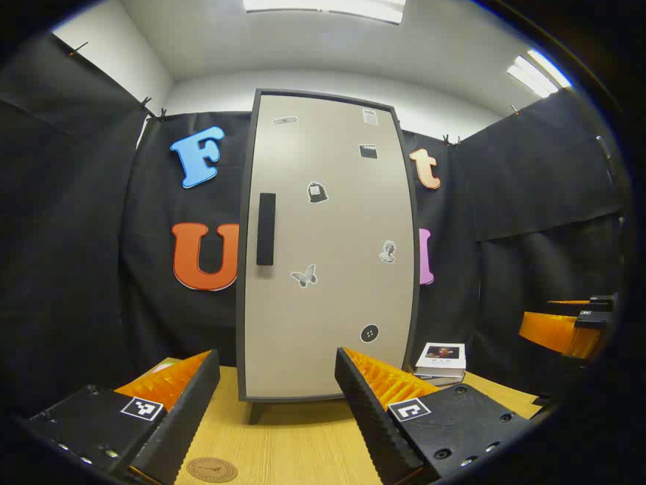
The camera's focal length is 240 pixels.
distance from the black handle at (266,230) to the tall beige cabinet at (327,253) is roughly 4.8 in
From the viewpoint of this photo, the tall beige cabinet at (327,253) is 17.4 in away.
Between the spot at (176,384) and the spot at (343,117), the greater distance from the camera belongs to the spot at (343,117).
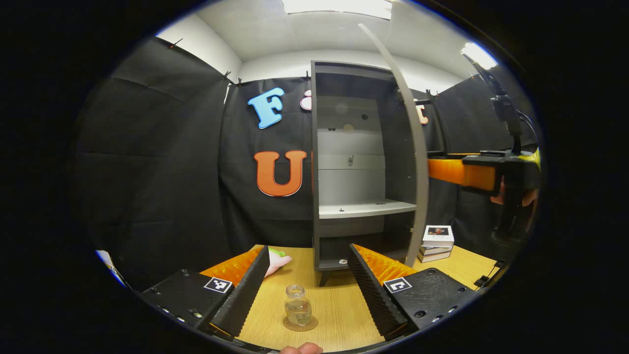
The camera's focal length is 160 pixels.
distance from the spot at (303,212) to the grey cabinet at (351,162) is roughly 16.1 in
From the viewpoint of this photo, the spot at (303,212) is 33.8 in away.
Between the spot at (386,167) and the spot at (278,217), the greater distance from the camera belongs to the spot at (278,217).
